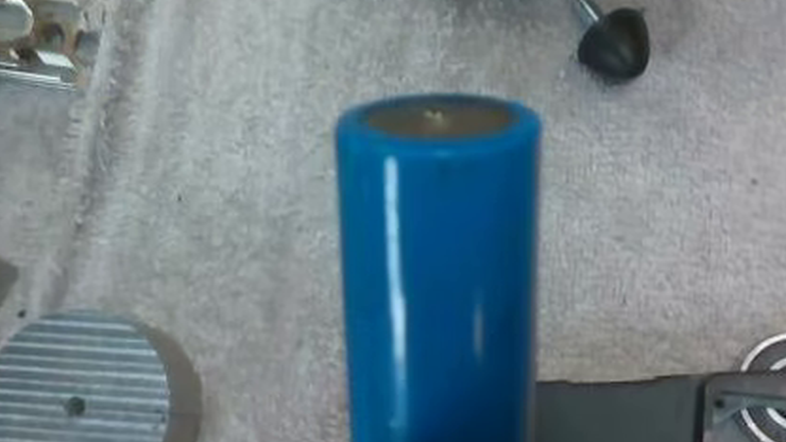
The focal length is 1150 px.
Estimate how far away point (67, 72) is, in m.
0.330
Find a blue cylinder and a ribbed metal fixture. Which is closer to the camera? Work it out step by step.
Blue cylinder: pixel (437, 170), depth ~ 7.7 cm
Ribbed metal fixture: pixel (76, 416), depth ~ 28.7 cm
Comparison: 7.7 < 28.7
Answer: blue cylinder
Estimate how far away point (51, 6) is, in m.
0.329
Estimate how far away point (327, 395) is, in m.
0.311
